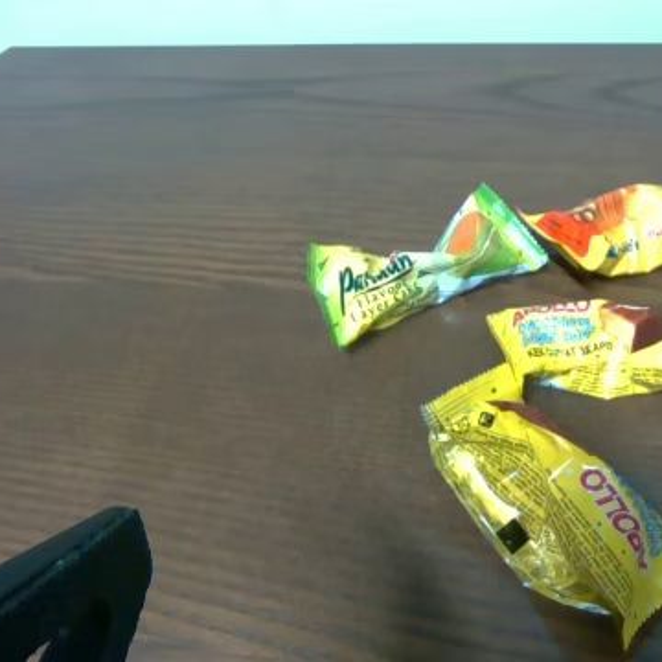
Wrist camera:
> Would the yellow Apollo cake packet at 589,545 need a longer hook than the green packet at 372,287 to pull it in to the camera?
No.
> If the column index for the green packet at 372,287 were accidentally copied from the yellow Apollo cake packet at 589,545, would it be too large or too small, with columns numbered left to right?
Too large.
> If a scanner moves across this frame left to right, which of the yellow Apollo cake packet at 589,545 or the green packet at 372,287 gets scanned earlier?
The green packet.
